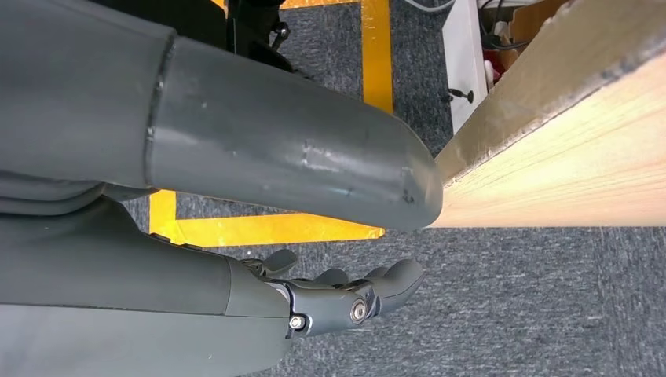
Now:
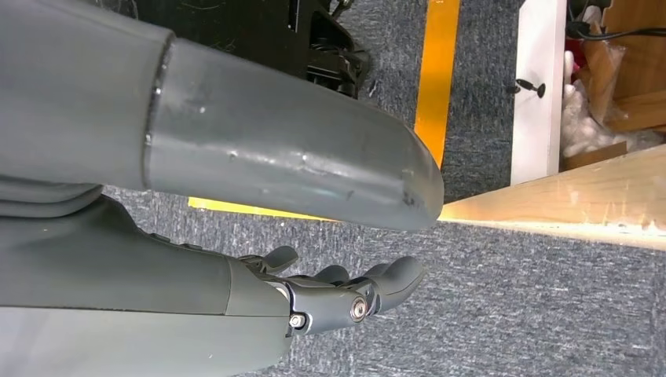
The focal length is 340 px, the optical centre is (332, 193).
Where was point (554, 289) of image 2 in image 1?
[513, 276]
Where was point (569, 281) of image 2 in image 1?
[524, 267]
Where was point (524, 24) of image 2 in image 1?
[447, 41]
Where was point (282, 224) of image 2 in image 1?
[248, 252]
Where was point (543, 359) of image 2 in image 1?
[514, 344]
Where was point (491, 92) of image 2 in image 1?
[429, 103]
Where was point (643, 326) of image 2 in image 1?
[593, 297]
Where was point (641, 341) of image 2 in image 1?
[594, 312]
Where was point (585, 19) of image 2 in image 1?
[496, 32]
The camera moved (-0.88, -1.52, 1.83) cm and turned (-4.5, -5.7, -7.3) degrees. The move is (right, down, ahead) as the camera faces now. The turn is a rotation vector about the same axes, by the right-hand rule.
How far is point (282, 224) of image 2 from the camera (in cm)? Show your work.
Match in image 1: (248, 252)
Lens distortion: small
Without the rotation = (248, 252) rotated by (4.5, 5.7, 7.3) degrees = (279, 215)
Shift in y = 215 - 224 = -9 px, too small to triangulate
Depth: about 71.6 cm
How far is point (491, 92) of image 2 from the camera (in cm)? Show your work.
Match in image 1: (429, 103)
Lens distortion: small
Without the rotation = (429, 103) rotated by (4.5, 5.7, 7.3) degrees = (483, 86)
Shift in x = 483 - 491 = -8 px, too small to triangulate
Depth: about 63.8 cm
